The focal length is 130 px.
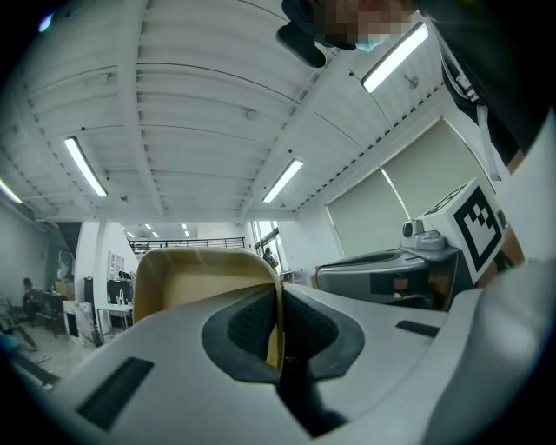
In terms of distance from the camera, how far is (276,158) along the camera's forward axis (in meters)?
2.171

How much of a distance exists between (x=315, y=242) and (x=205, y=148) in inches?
141.19

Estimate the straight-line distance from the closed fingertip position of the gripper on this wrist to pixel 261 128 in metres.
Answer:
2.038

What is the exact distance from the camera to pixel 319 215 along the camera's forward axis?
3723mm

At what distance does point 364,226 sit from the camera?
283.3cm

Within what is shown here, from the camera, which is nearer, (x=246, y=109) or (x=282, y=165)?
(x=246, y=109)

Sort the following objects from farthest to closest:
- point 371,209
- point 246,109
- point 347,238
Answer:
point 347,238
point 371,209
point 246,109

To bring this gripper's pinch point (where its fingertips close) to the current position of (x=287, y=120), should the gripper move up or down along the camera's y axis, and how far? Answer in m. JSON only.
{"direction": "up", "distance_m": 1.455}

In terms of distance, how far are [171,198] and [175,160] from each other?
1.111 meters

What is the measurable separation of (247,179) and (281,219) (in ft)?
6.446

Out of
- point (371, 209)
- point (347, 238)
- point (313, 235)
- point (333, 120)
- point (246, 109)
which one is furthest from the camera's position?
point (313, 235)

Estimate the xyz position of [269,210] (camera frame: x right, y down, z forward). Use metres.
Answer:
(-0.246, -0.280, 4.055)

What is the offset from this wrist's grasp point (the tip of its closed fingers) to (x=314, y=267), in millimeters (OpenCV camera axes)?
(1151, 1430, 3771)

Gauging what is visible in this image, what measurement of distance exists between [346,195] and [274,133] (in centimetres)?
238.7

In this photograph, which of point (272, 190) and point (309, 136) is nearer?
point (309, 136)

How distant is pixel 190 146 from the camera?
1.540 metres

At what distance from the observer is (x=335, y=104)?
143.0cm

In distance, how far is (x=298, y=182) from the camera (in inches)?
119.55

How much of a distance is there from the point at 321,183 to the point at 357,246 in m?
1.864

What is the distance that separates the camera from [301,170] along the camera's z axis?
268.8cm

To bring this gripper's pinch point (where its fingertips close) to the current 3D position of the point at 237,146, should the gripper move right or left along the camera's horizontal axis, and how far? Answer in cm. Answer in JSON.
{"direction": "left", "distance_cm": 61.7}

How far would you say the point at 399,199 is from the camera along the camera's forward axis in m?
2.204

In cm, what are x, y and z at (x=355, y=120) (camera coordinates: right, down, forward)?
(130.7, -166.7, 169.9)

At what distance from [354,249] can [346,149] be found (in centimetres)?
237.7

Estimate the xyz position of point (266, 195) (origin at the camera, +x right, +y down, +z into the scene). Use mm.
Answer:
(-230, -480, 2613)

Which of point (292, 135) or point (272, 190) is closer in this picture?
point (292, 135)

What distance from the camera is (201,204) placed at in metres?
2.906
